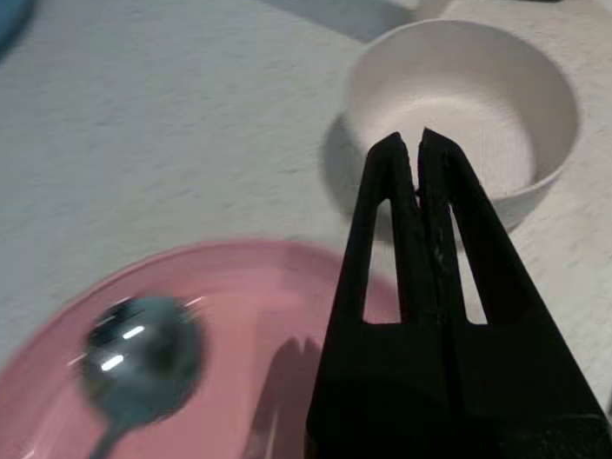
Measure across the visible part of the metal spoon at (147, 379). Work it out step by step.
Real size ≈ 4.5 cm
Endpoints: (82, 386), (200, 375)
Apparent size = sqrt((200 - 82)^2 + (386 - 375)^2) = 119 px
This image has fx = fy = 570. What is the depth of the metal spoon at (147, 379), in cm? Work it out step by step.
Depth = focal length * real size / apparent size = 570 * 4.5 / 119 = 21.6 cm
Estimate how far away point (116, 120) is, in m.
0.329
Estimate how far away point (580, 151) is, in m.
0.322
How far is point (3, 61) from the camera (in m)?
0.355
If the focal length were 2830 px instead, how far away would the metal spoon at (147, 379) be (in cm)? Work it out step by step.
Depth = focal length * real size / apparent size = 2830 * 4.5 / 119 = 107.0 cm
